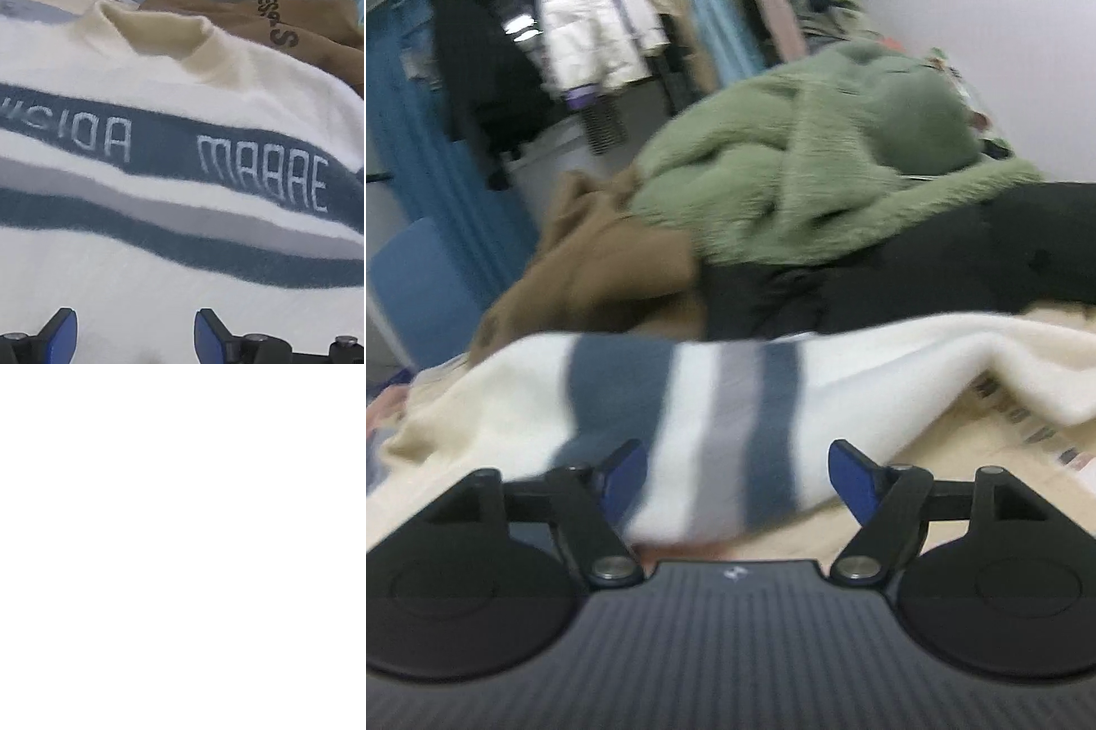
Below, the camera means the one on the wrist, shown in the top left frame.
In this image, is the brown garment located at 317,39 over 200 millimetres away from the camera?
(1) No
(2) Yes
(2)
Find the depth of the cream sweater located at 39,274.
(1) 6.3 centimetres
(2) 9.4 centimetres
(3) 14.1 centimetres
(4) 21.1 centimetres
(4)
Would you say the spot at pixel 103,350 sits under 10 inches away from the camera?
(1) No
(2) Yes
(2)
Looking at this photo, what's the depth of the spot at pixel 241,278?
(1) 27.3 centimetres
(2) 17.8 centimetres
(1)
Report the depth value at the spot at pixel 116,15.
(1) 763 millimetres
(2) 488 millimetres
(2)
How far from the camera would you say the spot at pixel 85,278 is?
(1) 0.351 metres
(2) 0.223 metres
(2)
